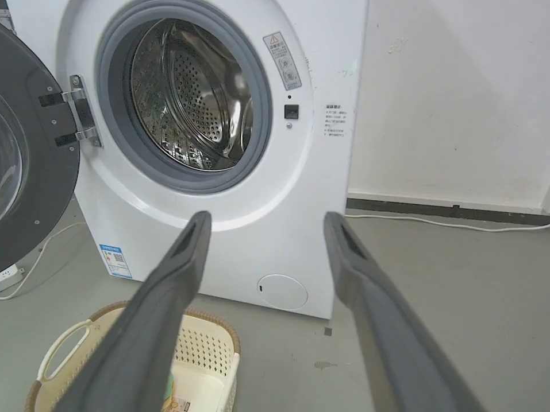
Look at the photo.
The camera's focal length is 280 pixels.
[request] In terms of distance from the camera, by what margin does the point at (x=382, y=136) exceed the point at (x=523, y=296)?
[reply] Something like 215 mm.
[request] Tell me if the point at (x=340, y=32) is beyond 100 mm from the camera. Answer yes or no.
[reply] yes
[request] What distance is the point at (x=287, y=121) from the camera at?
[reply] Depth: 449 mm.
